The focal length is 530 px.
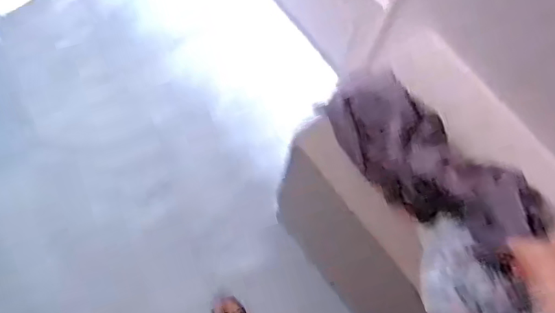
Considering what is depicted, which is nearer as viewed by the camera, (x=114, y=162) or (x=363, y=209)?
(x=363, y=209)

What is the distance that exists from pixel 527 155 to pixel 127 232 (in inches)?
42.53

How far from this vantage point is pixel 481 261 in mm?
854

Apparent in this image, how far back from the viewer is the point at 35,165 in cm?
153.6

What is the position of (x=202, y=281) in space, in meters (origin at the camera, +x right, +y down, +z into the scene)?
(-0.230, 0.376, 1.546)

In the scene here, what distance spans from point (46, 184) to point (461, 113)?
1163mm

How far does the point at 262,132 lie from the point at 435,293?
78.9cm

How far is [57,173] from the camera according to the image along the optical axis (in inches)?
60.97

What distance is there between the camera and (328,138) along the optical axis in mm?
948

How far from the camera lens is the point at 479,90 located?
0.999 metres

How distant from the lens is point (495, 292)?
0.847 meters

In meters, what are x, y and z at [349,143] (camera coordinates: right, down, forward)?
(0.116, -0.019, 0.949)

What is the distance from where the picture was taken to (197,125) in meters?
1.578

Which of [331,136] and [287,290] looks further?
[287,290]

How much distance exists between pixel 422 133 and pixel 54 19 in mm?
1384

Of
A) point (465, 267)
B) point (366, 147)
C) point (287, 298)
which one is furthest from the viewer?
point (287, 298)

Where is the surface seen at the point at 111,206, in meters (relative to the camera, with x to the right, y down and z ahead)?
(-0.516, 0.154, 1.571)

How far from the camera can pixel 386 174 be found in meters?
0.931

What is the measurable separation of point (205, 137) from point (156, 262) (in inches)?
16.14

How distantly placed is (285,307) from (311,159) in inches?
27.15

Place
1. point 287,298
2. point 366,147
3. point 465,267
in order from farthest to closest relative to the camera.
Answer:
1. point 287,298
2. point 366,147
3. point 465,267

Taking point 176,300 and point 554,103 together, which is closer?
point 554,103

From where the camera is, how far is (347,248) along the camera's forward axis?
3.585ft
